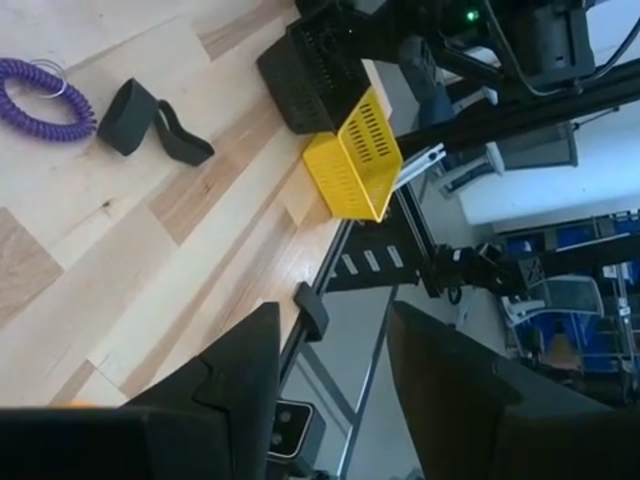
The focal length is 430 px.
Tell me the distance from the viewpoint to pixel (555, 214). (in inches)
159 inches
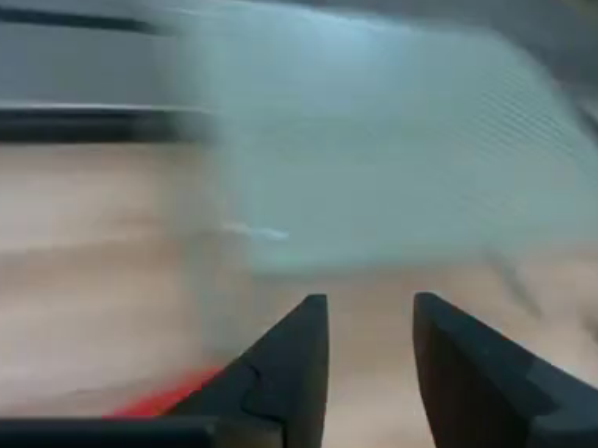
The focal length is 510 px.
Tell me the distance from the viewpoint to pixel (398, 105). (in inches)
13 inches
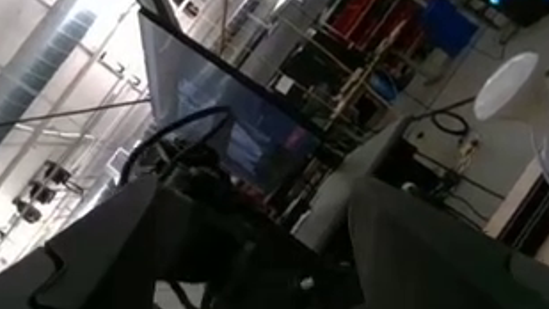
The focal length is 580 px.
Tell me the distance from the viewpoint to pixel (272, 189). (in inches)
57 inches
